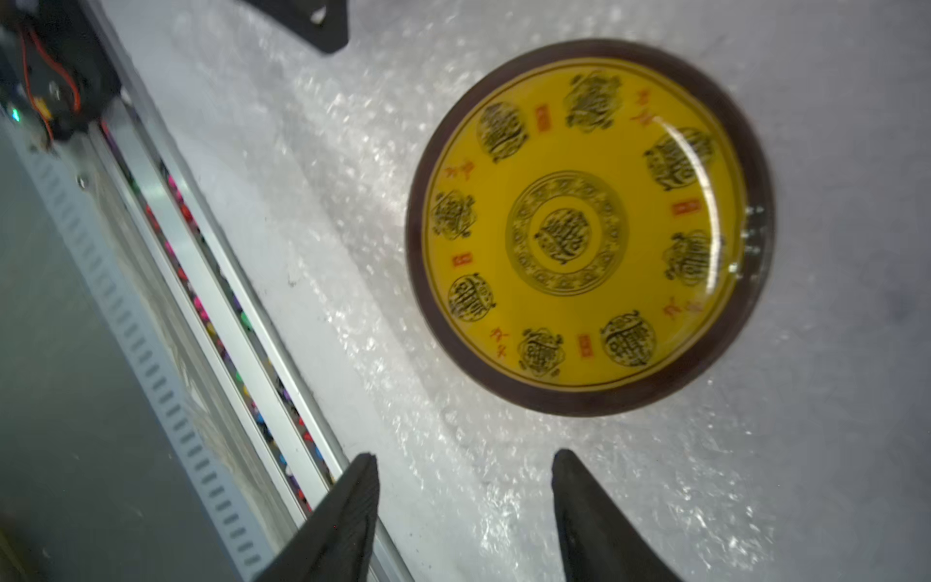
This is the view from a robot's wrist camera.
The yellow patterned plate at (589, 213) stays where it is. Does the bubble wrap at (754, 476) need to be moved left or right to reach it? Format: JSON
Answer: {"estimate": "left"}
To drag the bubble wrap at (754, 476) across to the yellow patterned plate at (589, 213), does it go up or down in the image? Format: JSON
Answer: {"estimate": "up"}
